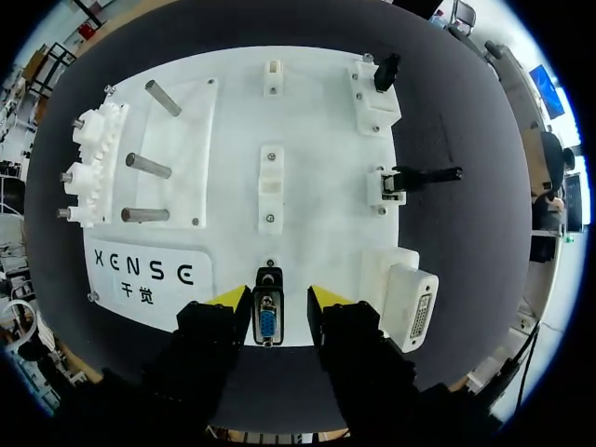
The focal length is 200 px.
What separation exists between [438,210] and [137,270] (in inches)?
10.52

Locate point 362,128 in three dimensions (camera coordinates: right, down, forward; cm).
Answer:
(5.6, -6.7, 12.8)

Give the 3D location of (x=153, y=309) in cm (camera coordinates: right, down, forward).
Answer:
(-11.3, 7.7, 12.4)

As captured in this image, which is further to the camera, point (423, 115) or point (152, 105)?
point (423, 115)

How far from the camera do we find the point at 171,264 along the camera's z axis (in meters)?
0.125

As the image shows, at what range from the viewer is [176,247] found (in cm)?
12.7

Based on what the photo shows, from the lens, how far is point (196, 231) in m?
0.127

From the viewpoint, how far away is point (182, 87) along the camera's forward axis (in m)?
0.120

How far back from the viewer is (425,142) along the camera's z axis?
14.2cm

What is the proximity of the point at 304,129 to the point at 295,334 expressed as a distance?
0.152 metres

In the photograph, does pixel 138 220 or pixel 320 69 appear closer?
pixel 138 220

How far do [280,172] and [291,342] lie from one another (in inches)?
5.01

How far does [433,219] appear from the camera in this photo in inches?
5.62

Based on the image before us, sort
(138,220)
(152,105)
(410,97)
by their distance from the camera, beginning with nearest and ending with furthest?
(138,220)
(152,105)
(410,97)

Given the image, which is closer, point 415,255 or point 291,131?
point 415,255

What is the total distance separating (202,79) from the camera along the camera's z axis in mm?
121

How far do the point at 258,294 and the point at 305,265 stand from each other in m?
0.050

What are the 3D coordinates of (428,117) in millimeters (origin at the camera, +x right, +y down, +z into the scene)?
(143, -101, 142)

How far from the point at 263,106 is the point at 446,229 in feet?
0.639

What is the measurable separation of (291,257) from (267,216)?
0.032 meters

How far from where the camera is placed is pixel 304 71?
0.129 meters

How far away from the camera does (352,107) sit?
130 mm

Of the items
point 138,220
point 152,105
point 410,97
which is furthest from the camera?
point 410,97
